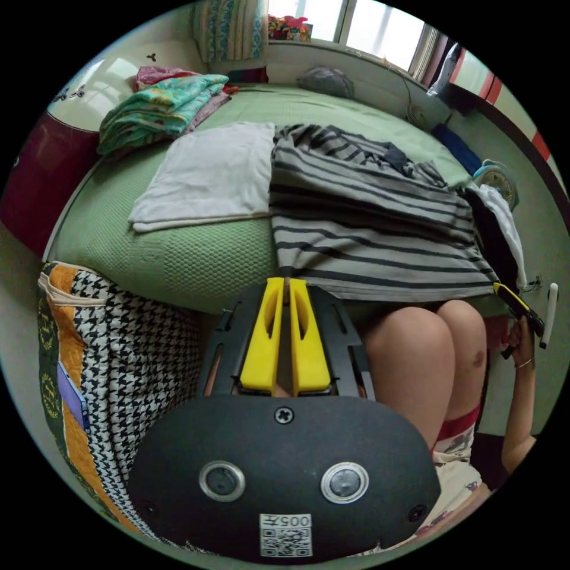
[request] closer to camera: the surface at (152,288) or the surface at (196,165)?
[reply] The surface at (152,288)
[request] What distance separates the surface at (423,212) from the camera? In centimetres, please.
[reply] Approx. 26.0 centimetres
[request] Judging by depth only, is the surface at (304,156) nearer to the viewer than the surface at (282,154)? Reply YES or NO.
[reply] NO
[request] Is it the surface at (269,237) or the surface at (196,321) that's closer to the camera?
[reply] The surface at (269,237)
